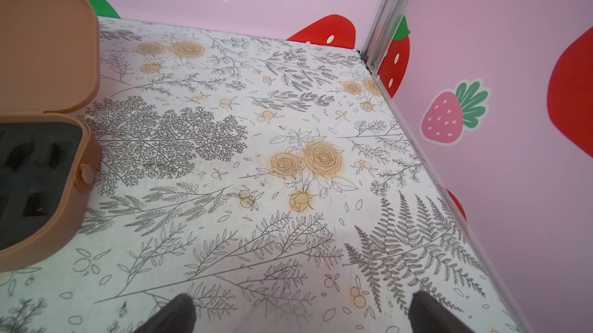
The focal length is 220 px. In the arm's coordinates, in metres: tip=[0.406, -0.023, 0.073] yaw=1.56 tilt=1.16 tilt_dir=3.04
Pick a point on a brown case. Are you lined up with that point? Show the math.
Brown case: at (44, 78)
Going straight down, the gripper lands at: (282, 330)
Error right in the image ≈ -0.211 m
Error up in the image ≈ 0.152 m
Image right, in the arm's axes = (cos(yaw), sin(yaw)) = (cos(1.56), sin(1.56)) = (0.011, 1.000)
Image up, in the arm's axes = (-sin(yaw), cos(yaw)) = (-1.000, 0.011)
Move = error right × image right + error up × image up = -0.211 × (0.011, 1.000) + 0.152 × (-1.000, 0.011) = (-0.154, -0.209) m
Goal = tip + move = (0.406, -0.023) + (-0.154, -0.209) = (0.252, -0.232) m
Distance to move = √((-0.154)² + (-0.209)²) = 0.260 m
Lined up (within 0.02 m)? 0.260 ≥ 0.02, so no
